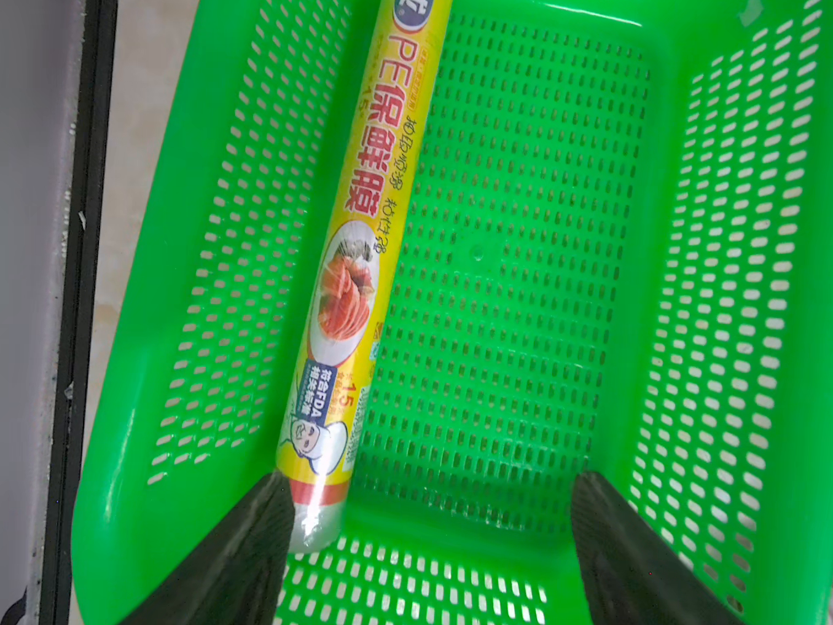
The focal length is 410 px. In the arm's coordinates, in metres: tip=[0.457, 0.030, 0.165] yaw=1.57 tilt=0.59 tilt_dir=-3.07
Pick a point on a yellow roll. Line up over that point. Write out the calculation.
Yellow roll: pixel (375, 216)
Going straight down, the gripper lands at: (438, 391)
Offset right in the image ≈ -0.030 m
Offset up in the image ≈ 0.086 m
Image right, in the arm's axes = (cos(yaw), sin(yaw)) = (cos(1.57), sin(1.57)) = (0.001, 1.000)
Image up, in the arm's axes = (-sin(yaw), cos(yaw)) = (-1.000, 0.001)
Move = offset right × image right + offset up × image up = -0.030 × (0.001, 1.000) + 0.086 × (-1.000, 0.001) = (-0.086, -0.030) m
Goal = tip + move = (0.457, 0.030) + (-0.086, -0.030) = (0.371, 0.000) m
Distance to move = √((-0.086)² + (-0.030)²) = 0.091 m
Lined up before the move (within 0.02 m)? 0.091 ≥ 0.02, so no
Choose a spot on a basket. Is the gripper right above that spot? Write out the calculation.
Basket: pixel (727, 230)
Going straight down, the gripper lands at: (438, 391)
Offset right in the image ≈ 0.135 m
Offset up in the image ≈ 0.076 m
Image right, in the arm's axes = (cos(yaw), sin(yaw)) = (cos(1.57), sin(1.57)) = (0.001, 1.000)
Image up, in the arm's axes = (-sin(yaw), cos(yaw)) = (-1.000, 0.001)
Move = offset right × image right + offset up × image up = 0.135 × (0.001, 1.000) + 0.076 × (-1.000, 0.001) = (-0.076, 0.135) m
Goal = tip + move = (0.457, 0.030) + (-0.076, 0.135) = (0.381, 0.165) m
Distance to move = √((-0.076)² + 0.135²) = 0.155 m
Lined up (within 0.02 m)? 0.155 ≥ 0.02, so no
